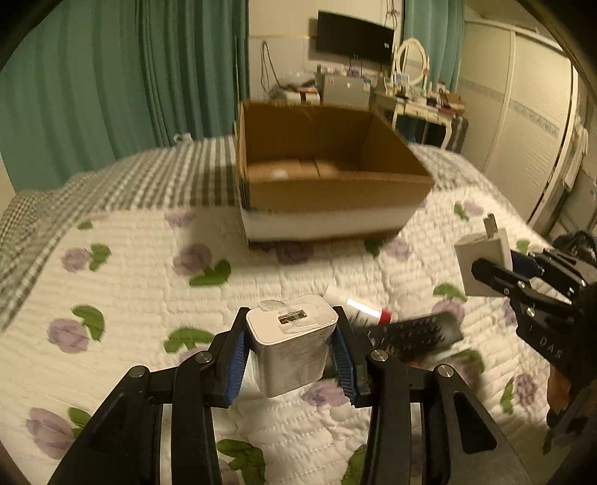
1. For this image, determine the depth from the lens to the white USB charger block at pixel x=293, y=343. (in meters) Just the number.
0.093
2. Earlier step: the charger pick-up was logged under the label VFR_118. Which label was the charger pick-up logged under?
VFR_118
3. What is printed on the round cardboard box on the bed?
The box is rectangular, not round.
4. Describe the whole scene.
A gripper holds a white USB charger above a bed with a flowered quilt, where an open cardboard box and a black remote control are lying. Another gripper at the right holds a second white adapter. Behind the bed are curtains, a TV, a dressing table with a mirror and a white wardrobe.
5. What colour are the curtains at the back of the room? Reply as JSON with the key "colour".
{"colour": "green"}
